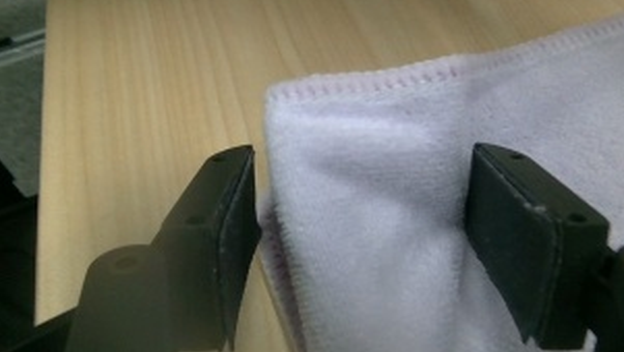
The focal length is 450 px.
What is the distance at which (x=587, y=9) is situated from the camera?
143 mm

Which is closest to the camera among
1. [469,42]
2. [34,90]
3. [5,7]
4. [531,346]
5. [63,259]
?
[531,346]

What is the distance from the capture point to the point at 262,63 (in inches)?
5.89

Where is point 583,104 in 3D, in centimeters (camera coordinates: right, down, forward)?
(6.7, -1.8, 10.8)

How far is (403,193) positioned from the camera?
3.75 inches

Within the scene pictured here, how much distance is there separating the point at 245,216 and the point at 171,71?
8.6cm

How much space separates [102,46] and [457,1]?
0.128 m

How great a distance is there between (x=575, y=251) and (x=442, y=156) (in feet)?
0.114

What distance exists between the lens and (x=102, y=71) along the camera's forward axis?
157mm

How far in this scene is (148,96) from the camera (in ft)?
0.487

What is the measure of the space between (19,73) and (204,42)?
1.257 meters

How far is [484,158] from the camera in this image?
89 mm

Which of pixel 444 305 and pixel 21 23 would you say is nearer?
pixel 444 305

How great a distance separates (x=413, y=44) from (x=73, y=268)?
119mm

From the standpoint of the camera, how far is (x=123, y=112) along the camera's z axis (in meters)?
0.146

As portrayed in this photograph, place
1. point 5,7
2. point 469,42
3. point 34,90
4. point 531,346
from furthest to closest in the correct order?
point 5,7, point 34,90, point 469,42, point 531,346

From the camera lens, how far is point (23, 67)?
1.175m

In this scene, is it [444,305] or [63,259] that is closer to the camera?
[444,305]

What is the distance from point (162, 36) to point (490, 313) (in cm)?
14.0

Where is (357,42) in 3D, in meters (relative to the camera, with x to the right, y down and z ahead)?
(0.015, -0.045, 0.148)

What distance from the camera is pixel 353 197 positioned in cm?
9.5

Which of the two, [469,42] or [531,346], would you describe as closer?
[531,346]

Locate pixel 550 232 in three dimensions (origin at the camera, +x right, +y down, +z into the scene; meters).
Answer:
(0.037, 0.009, 0.068)
